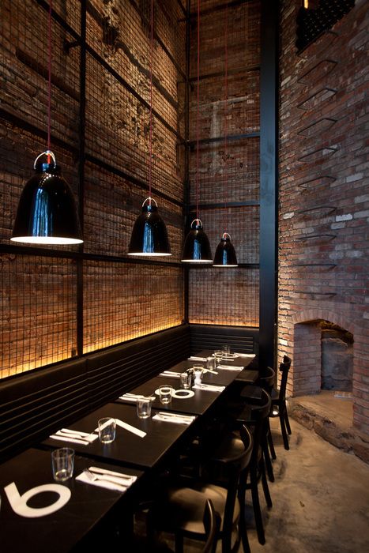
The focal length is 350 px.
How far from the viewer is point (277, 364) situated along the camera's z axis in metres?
4.86

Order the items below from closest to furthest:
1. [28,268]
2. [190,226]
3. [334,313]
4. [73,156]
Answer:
[28,268] → [73,156] → [334,313] → [190,226]

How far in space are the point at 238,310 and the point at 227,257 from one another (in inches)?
75.9

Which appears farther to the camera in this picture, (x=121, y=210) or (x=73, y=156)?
(x=121, y=210)

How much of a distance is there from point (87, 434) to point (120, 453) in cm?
33

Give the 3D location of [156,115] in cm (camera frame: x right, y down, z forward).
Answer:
(-38, -223, 492)

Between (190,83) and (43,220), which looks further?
(190,83)

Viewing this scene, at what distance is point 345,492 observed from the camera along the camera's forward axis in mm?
2891

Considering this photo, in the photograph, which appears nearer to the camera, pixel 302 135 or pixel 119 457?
pixel 119 457

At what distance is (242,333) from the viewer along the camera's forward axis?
5.20 m

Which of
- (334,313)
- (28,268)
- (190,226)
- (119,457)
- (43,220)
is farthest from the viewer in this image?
(190,226)

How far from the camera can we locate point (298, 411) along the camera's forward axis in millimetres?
4242

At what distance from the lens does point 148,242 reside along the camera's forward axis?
237 cm

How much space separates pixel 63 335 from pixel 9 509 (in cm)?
184

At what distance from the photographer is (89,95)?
11.4 feet

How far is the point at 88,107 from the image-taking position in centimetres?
347

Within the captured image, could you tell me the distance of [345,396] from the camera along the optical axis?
4473 mm

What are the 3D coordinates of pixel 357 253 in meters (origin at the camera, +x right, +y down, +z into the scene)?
(1.76, -0.24, 3.60)

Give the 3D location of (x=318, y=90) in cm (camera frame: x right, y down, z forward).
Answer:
(154, -214, 407)

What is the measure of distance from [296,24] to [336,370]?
4.46 meters

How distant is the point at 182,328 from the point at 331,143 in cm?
313

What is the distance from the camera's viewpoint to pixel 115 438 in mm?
1973

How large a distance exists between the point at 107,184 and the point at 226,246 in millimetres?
1435
